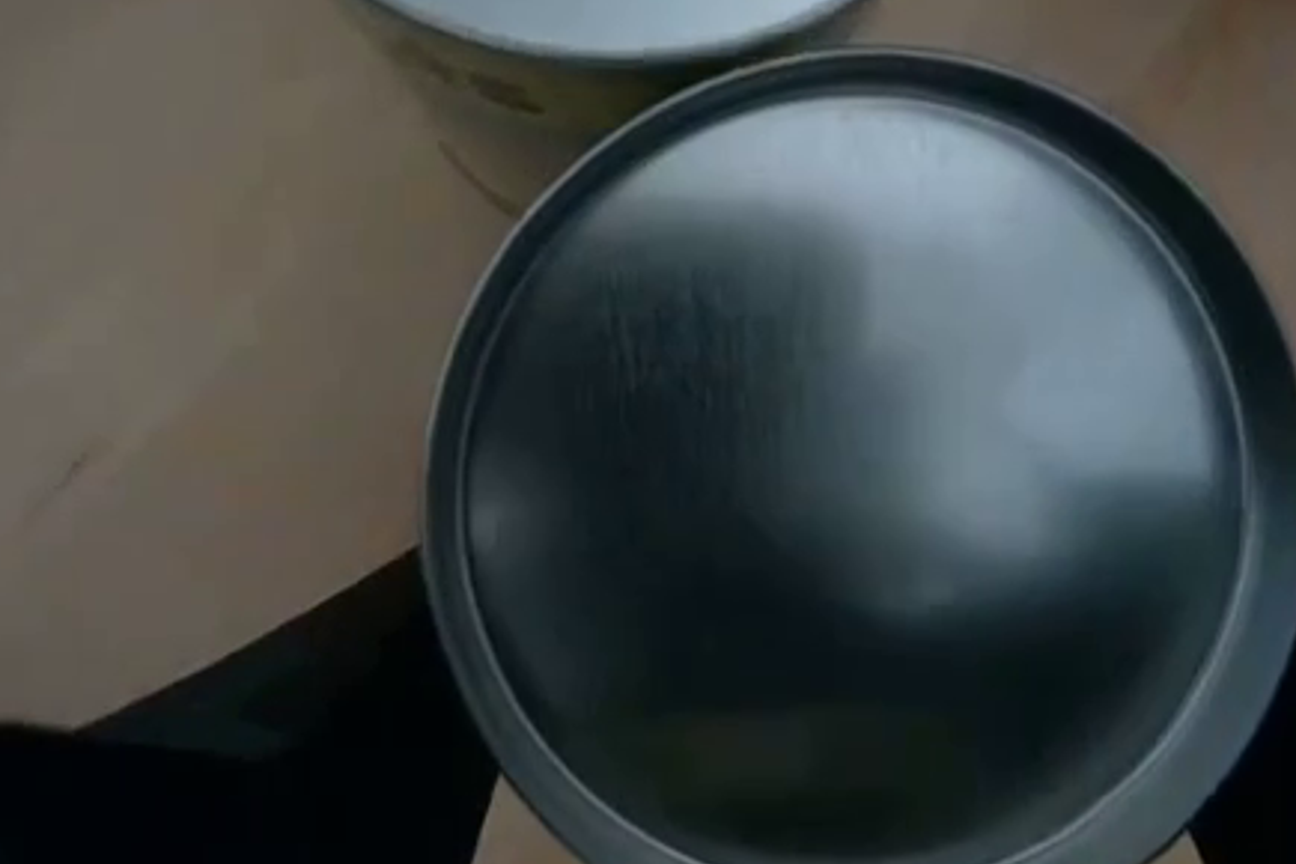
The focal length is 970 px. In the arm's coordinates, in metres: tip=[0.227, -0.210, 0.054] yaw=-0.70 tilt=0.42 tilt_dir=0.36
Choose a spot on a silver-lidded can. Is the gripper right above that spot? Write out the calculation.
Silver-lidded can: at (874, 481)
Spot straight below the gripper: (834, 555)
Gap right in the image ≈ -0.008 m, after correcting for the viewing angle (in raw pixels, the point is right of the landing spot)
Gap up in the image ≈ 0.011 m
Image right, in the arm's axes = (cos(yaw), sin(yaw)) = (cos(-0.70), sin(-0.70)) = (0.765, -0.644)
Image up, in the arm's axes = (-sin(yaw), cos(yaw)) = (0.644, 0.765)
Move = gap right × image right + gap up × image up = -0.008 × (0.765, -0.644) + 0.011 × (0.644, 0.765) = (0.001, 0.014) m
Target = tip + move = (0.227, -0.210) + (0.001, 0.014) = (0.228, -0.196) m
Distance to move = √(0.001² + 0.014²) = 0.014 m
Lined up (within 0.02 m)? 0.014 < 0.02, so yes
